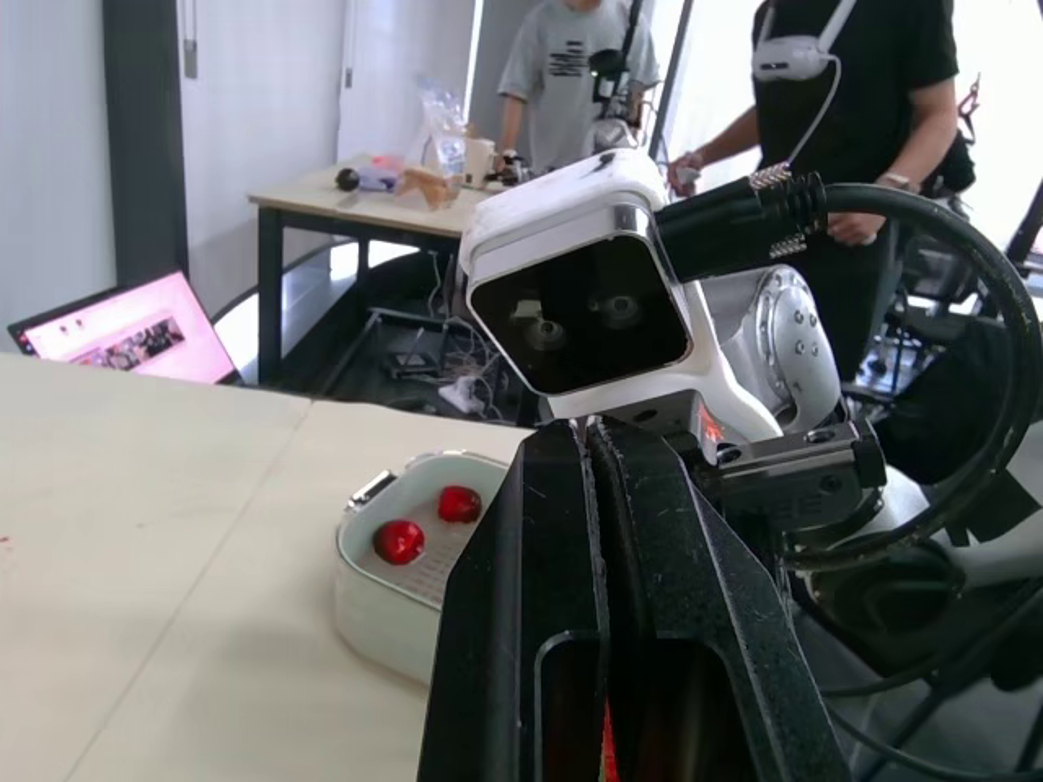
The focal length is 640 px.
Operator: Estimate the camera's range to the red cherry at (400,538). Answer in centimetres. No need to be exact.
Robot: 40
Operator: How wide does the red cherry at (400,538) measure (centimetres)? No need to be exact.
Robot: 3
